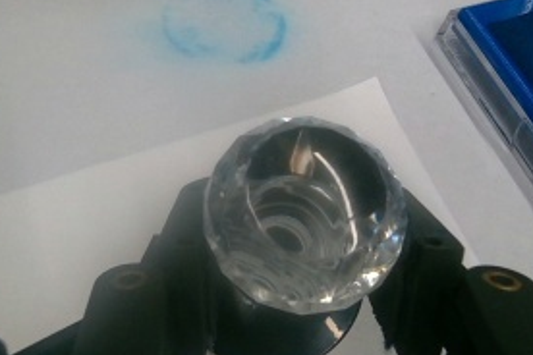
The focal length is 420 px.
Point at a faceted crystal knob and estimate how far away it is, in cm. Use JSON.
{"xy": [306, 215], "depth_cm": 9.1}
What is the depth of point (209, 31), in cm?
16.3
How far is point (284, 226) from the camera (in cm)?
9.1
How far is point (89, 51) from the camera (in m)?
0.155
